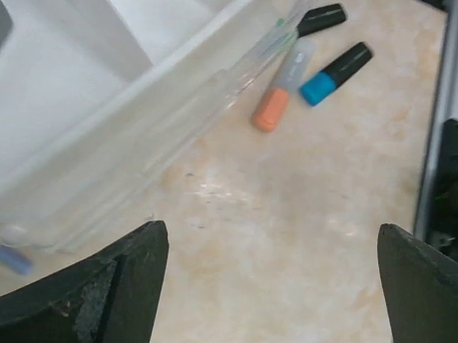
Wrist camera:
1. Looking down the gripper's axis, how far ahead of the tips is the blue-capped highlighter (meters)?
The forward distance from the fingertips along the approach axis to the blue-capped highlighter is 0.327 metres.
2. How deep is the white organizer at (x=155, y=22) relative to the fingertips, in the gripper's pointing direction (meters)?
The remaining forward travel before the fingers are even with the white organizer is 0.123 metres.
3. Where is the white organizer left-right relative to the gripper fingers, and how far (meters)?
The off-center distance of the white organizer from the gripper centerline is 0.059 metres left.
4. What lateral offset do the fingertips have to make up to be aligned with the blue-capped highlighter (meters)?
Laterally, the blue-capped highlighter lies away from the gripper tips by 0.084 metres right.
